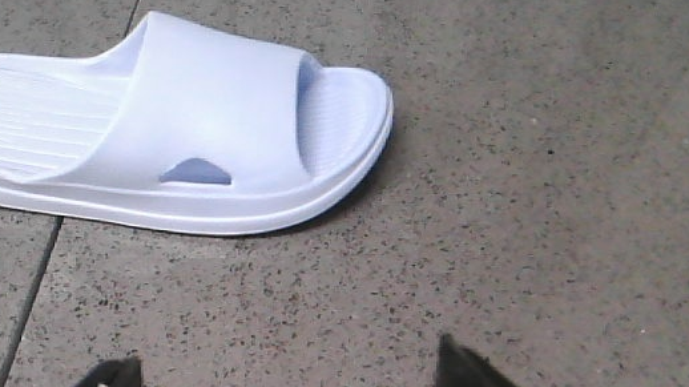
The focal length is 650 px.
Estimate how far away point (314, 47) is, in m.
0.40
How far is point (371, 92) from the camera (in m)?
0.32
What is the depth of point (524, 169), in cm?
32.8
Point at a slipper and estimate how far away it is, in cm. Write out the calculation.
Position in the image: (193, 129)
Opposite edges: (124, 224), (156, 12)
Apparent size = √((156 - 124)² + (224 - 12)²) = 214 px
Real size ≈ 10.0 cm
Distance from the camera = focal length · real size / apparent size = 650 · 10.0 / 214 = 30.4 cm
